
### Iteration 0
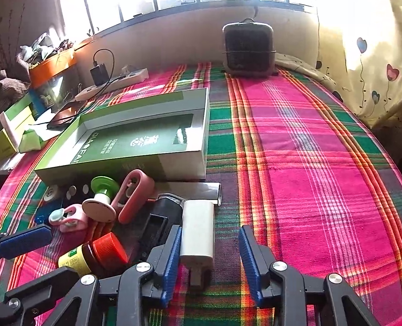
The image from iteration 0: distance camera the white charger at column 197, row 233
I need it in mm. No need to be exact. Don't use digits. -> One hundred six millimetres
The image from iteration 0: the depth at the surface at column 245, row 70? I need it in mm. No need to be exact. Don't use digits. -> Three hundred eighty-four millimetres

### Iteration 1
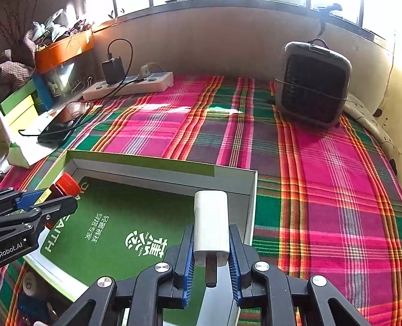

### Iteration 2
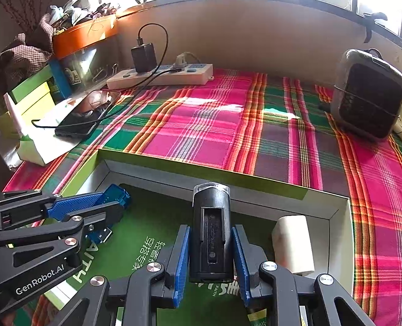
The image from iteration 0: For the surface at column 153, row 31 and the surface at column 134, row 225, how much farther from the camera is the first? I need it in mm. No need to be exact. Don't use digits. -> Three hundred sixty-six millimetres

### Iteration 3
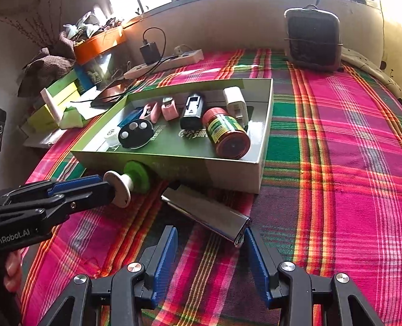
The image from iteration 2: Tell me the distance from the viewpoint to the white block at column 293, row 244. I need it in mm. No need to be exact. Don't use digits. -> Ninety-seven millimetres
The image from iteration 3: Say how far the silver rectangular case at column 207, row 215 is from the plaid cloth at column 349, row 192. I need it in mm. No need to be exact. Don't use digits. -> One hundred eighteen millimetres
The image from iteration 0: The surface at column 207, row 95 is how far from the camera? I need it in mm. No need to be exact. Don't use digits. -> Two hundred forty-one millimetres
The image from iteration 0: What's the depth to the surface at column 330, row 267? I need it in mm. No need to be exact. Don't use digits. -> Ninety-seven millimetres
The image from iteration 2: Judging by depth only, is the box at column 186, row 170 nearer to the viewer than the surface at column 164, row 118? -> Yes
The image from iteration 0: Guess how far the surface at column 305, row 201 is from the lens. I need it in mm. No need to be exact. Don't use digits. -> One hundred forty-four millimetres
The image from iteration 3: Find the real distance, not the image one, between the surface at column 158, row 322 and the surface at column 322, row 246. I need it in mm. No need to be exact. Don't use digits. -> One hundred twenty-three millimetres
